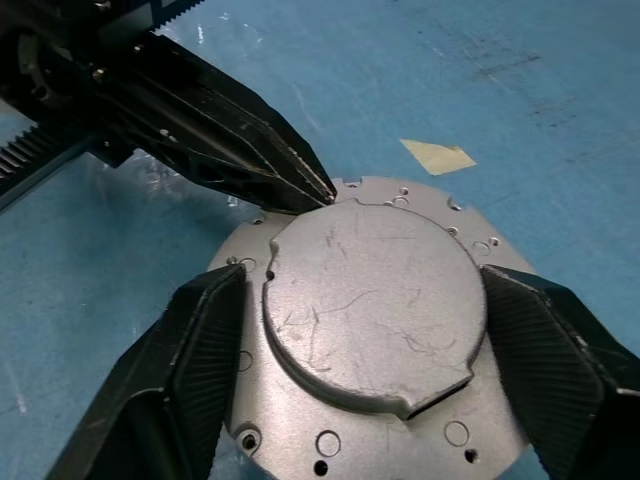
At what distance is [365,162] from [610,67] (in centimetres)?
18.7

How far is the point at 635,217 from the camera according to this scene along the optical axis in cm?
17.6

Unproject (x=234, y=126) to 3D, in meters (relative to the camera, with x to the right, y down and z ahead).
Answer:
(-0.022, -0.031, 0.108)

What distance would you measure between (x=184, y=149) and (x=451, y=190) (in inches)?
4.89

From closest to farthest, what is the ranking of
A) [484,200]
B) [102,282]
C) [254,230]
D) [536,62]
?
[254,230]
[102,282]
[484,200]
[536,62]

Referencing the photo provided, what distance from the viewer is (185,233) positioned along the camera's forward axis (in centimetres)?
16.6

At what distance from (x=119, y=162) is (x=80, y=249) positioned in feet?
0.17

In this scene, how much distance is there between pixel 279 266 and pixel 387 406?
40mm

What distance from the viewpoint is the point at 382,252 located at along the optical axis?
99 millimetres

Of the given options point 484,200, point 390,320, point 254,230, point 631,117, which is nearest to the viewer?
point 390,320

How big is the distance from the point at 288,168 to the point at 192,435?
0.07 metres

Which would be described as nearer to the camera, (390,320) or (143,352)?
(143,352)

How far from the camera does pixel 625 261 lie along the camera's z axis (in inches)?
6.40

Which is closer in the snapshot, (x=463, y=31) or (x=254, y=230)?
(x=254, y=230)

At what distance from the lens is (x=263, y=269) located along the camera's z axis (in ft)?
0.34

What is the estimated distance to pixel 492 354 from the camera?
0.09 metres

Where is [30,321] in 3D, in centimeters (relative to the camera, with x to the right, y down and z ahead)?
(-10.2, 2.9, 14.1)

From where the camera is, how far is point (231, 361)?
86mm

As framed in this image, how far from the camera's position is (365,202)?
11.6 centimetres

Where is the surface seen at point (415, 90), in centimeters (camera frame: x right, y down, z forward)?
(5.9, -8.6, 22.7)

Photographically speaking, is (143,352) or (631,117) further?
(631,117)

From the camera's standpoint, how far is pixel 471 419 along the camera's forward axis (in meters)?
0.08

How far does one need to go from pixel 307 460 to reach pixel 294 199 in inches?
2.58
